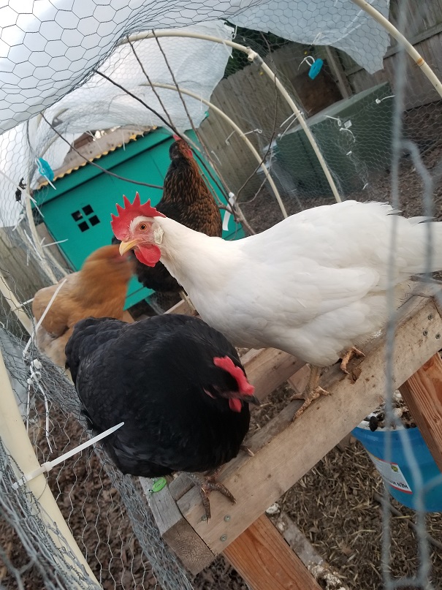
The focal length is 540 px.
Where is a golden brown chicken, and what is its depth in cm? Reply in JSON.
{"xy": [82, 299], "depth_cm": 124.7}
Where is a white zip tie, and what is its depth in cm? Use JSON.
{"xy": [62, 457], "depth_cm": 60.7}
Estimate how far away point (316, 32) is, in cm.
129.3
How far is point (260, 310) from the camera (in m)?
0.83
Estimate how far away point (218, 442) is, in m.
0.78
